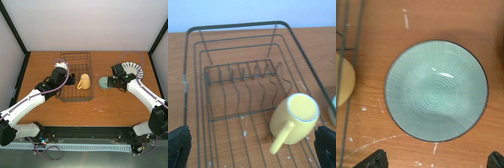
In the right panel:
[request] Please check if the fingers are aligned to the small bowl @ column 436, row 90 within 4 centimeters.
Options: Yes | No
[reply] Yes
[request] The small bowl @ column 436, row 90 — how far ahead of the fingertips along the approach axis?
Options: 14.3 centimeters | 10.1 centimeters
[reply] 14.3 centimeters
